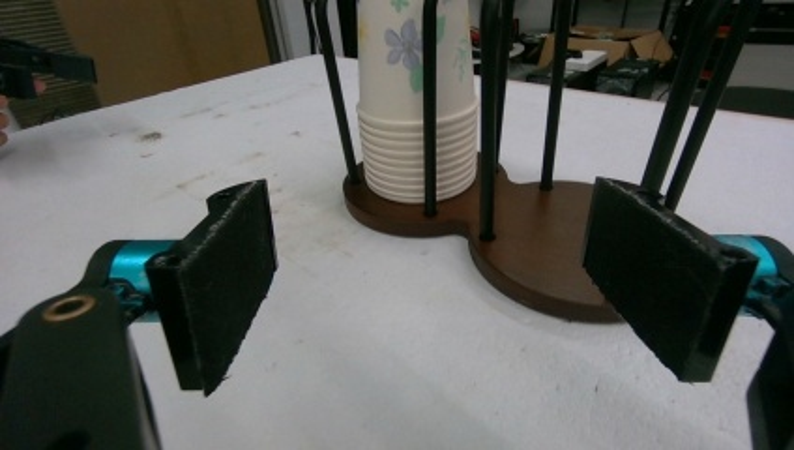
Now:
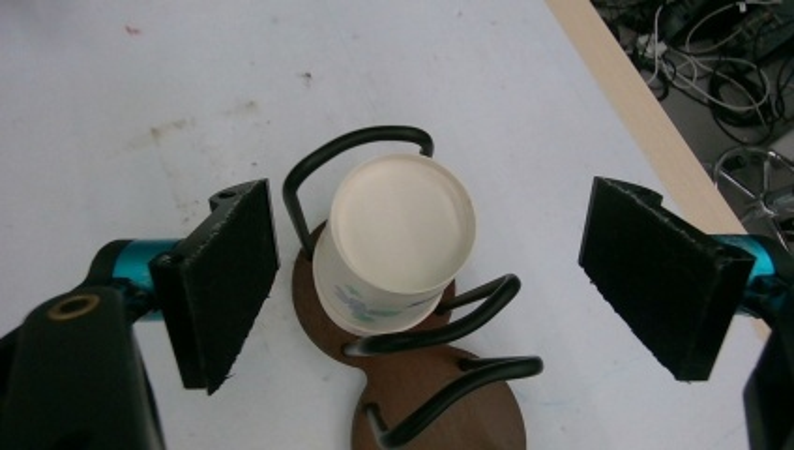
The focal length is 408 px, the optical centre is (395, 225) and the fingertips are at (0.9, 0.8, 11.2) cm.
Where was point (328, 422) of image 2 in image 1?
[451, 277]
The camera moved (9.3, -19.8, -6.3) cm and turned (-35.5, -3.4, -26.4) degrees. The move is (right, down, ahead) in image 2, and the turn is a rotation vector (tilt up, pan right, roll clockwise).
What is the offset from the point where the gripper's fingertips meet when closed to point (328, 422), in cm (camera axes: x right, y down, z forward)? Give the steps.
Match in image 1: (451, 277)
Lens distortion: small
With the camera's turn undone = (451, 277) rotated by (35.5, 3.4, 26.4) degrees = (514, 46)
Disparity in y = 46 − 422 = -376 px
Pixels from centre = 46 − 225 = -179 px
Depth = (focal length × move down − pixels from centre × move ahead) ÷ disparity = (408 × (-19.8) − (-179) × (-6.3)) ÷ (-376) = (-8078.4 − 1127.7) ÷ (-376) = -9206.1 ÷ (-376) = 24.5 cm
Right of the camera = (x − centre x) × depth ÷ focal length = (328 − 395) × 24.5 ÷ 408 = -4.0 cm
Down from the camera = (y − centre y) × depth ÷ focal length = (422 − 225) × 24.5 ÷ 408 = 11.8 cm
From the fingertips = (right, down, depth) − fingertips = (-4.0, 11.8, 24.5) − (0.9, 0.8, 11.2) = (-4.9, 11.0, 13.3) cm
Would closing now pinch that exact spot? no
